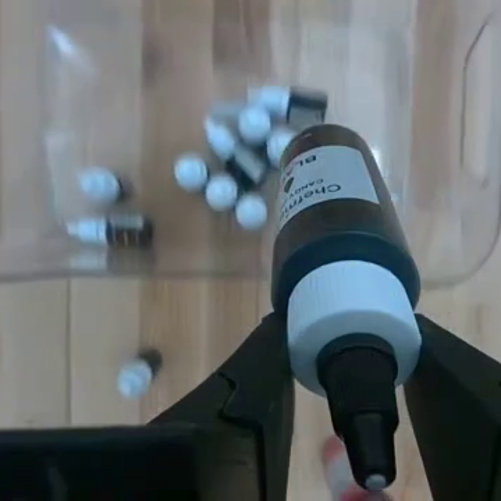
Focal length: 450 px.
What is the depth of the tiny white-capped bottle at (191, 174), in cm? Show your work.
Real size ≈ 2.2 cm
Edges: (191, 153), (191, 191)
Apparent size = 191 - 153 = 38 px
Depth = focal length × real size / apparent size = 450 × 2.2 / 38 = 26.1 cm
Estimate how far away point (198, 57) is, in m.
0.284
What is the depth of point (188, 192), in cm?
29.0
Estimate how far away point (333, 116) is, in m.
0.293
